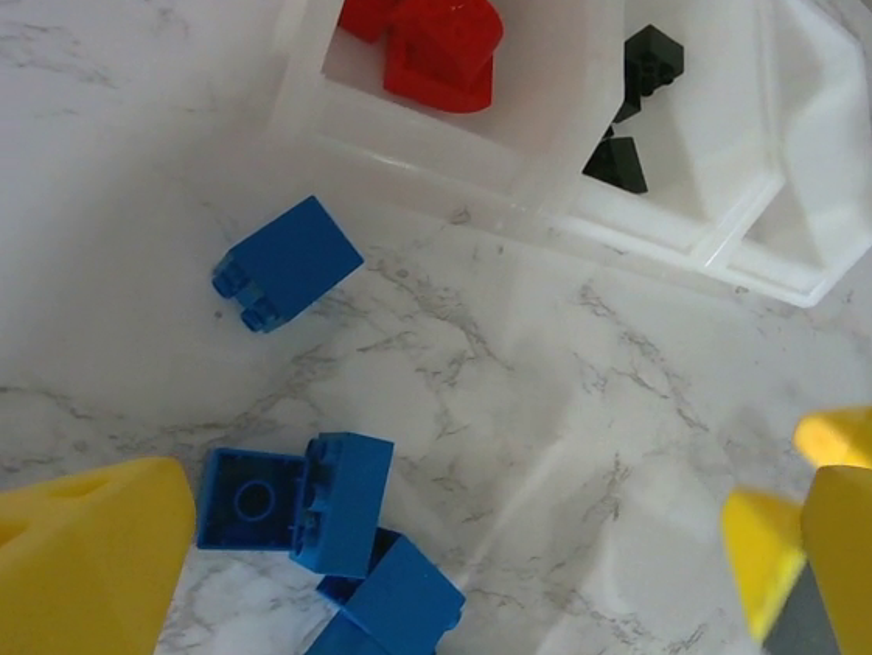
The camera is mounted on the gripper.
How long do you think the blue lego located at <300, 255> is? 4.6 centimeters
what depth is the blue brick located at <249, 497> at 20.4 centimeters
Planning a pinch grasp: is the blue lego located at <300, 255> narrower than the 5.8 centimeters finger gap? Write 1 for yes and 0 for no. 1
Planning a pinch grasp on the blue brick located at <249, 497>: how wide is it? 3.1 centimeters
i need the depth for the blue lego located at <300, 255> 21.9 centimeters
